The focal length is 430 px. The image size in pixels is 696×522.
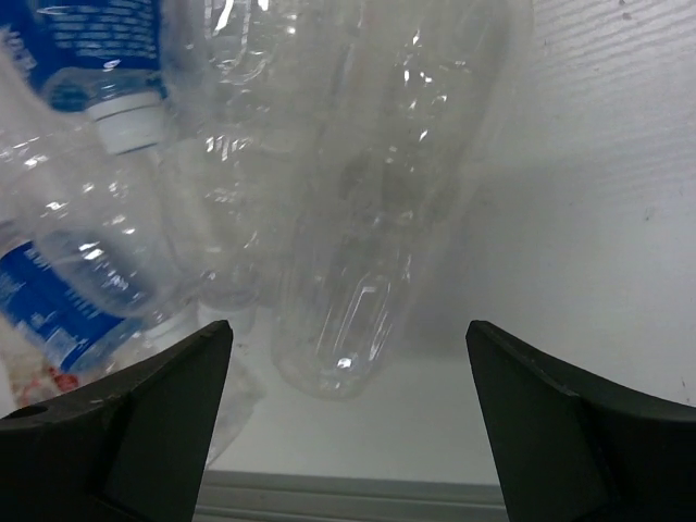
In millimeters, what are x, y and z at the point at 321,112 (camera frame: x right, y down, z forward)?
(-15, -70, 199)

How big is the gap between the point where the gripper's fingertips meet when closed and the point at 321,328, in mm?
105

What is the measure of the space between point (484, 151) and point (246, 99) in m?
0.116

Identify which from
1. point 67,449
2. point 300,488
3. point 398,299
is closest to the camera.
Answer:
point 67,449

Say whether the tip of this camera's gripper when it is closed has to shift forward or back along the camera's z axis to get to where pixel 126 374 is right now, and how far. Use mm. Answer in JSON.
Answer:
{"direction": "back", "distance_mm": 51}

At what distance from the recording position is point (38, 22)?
0.151m

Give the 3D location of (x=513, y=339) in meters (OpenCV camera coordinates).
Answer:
(0.046, 0.022, 0.121)

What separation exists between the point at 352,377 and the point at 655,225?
17.3 cm

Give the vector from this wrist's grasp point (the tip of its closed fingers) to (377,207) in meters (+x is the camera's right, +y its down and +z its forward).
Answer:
(0.014, -0.051, 0.060)

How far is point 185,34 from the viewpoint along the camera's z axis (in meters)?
0.200

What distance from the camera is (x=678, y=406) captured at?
7.4 cm

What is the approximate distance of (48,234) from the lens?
248 millimetres

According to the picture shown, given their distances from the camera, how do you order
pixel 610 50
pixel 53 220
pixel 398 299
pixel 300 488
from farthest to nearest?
pixel 300 488
pixel 53 220
pixel 398 299
pixel 610 50

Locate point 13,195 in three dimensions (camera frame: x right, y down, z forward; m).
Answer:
(-0.215, -0.043, 0.267)

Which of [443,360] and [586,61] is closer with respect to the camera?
[586,61]

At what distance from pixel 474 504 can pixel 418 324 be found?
141 mm

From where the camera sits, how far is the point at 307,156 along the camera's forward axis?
210 millimetres

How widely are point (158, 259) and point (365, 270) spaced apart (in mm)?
130

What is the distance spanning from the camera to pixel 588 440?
72 millimetres

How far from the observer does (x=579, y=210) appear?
180 mm

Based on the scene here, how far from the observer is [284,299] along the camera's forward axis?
0.251 metres

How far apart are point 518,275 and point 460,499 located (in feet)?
0.556

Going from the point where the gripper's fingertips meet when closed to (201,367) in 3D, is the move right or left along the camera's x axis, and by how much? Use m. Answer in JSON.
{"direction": "left", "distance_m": 0.041}

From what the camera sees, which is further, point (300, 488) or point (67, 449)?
point (300, 488)

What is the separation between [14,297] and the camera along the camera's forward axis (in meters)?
0.237

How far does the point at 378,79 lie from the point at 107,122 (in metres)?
0.119

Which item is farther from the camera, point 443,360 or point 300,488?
point 300,488
